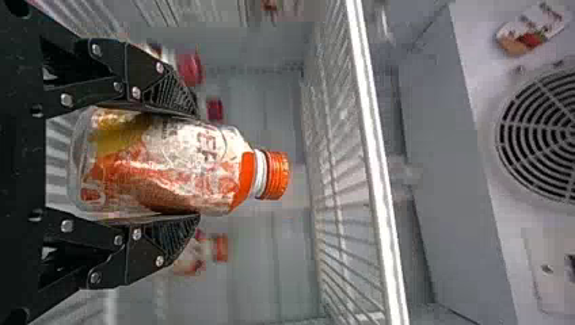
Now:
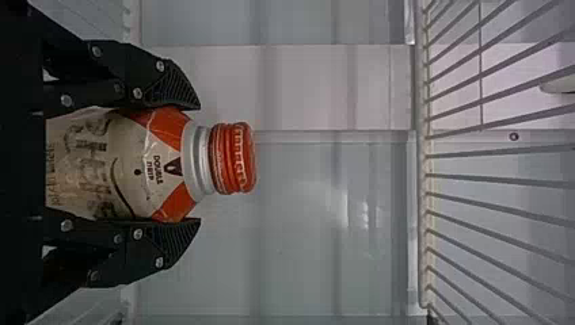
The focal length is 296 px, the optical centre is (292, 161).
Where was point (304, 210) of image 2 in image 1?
[257, 256]
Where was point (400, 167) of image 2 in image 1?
[308, 227]
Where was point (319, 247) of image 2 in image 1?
[267, 276]
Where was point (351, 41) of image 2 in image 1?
hidden
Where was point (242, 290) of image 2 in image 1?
[224, 307]
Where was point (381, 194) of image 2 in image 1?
[299, 243]
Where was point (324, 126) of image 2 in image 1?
[264, 209]
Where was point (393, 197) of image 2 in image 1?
[306, 243]
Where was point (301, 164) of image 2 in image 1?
[254, 230]
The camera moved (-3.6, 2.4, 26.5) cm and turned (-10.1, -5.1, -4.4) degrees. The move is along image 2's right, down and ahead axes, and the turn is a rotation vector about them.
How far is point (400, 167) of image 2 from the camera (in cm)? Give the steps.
In image 1: (308, 227)
Lens distortion: small
With the camera's turn undone = (308, 227) rotated by (10.1, 5.1, 4.4) degrees = (331, 176)
Parallax in x = 331 - 400 = -69 px
Pixels from centre = 331 - 292 = 39 px
Depth = (focal length * move right - pixels from centre * move ahead) / parallax = (296 * (-3.6) - 39 * 26.5) / (-69) = (-1065.6 - 1033.5) / (-69) = -2099.1 / (-69) = 30.4 cm
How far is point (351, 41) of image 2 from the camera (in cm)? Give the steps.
In image 1: hidden, so can't triangulate
Estimated depth ~ 30.6 cm
